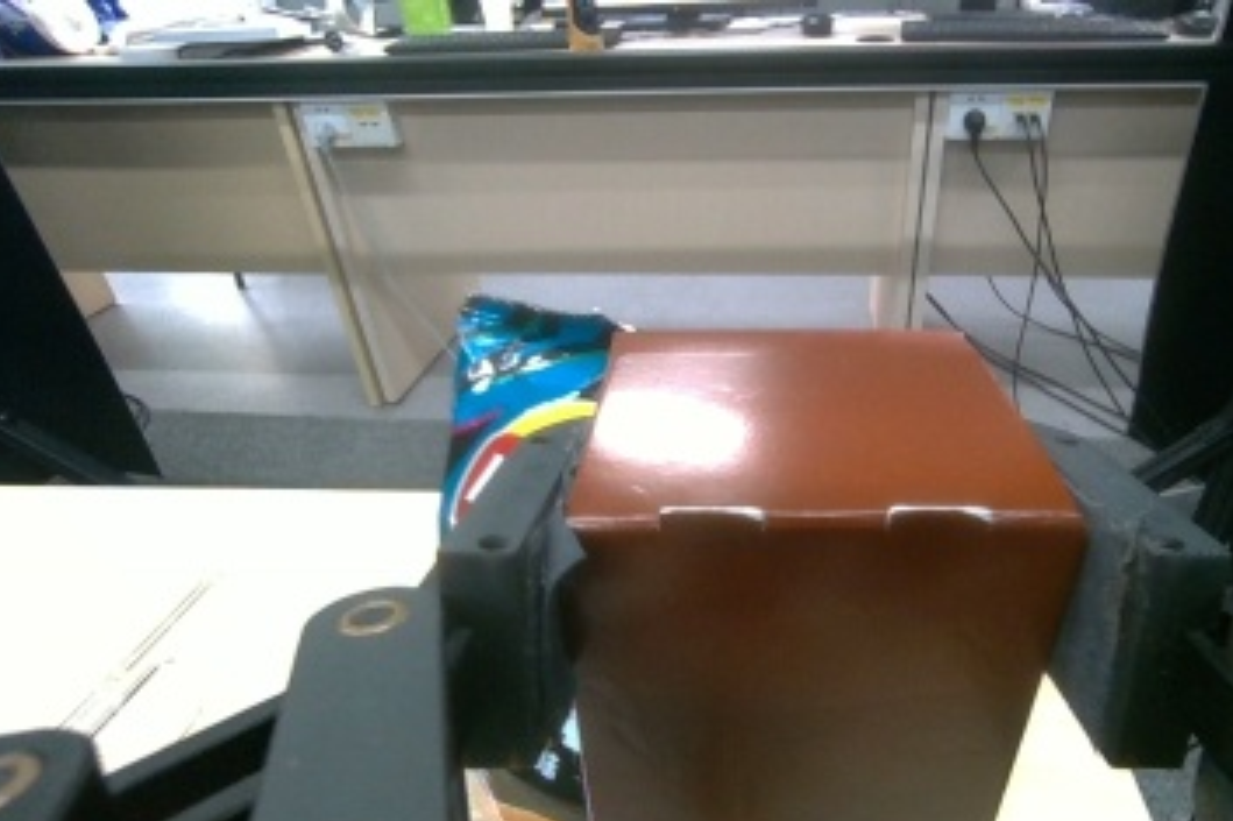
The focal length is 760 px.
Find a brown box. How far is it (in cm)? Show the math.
Position in the image: (826, 522)
Opposite edges: (578, 585), (1070, 585)
Size in pixels = 1070 - 578 = 492 px
True size ≈ 5.0 cm
Distance = focal length · true size / size in pixels = 760 · 5.0 / 492 = 7.7 cm
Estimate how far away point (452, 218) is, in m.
1.487
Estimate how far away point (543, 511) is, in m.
0.077
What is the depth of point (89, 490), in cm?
47.1
